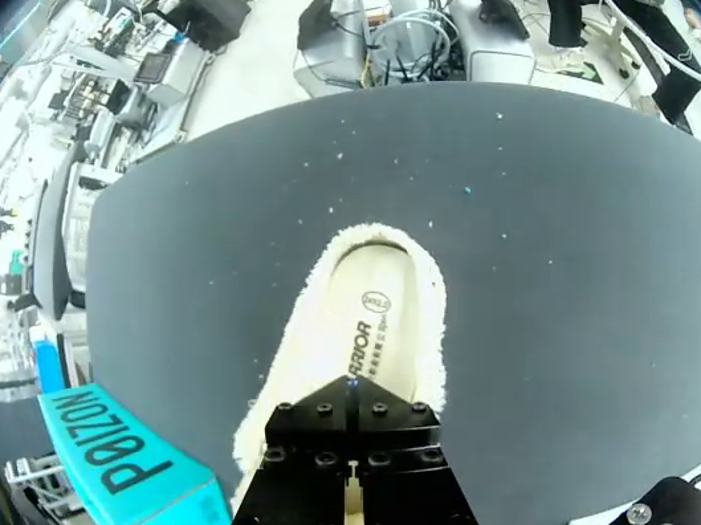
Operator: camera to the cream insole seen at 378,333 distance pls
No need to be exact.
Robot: Estimated at 14 cm.
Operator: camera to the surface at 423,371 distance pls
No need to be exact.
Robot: Estimated at 10 cm.
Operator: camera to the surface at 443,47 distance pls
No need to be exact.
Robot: Estimated at 68 cm.
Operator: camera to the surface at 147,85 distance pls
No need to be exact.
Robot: Estimated at 111 cm.
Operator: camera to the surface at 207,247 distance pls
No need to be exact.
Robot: Estimated at 24 cm.
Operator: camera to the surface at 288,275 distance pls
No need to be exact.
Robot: Estimated at 21 cm.
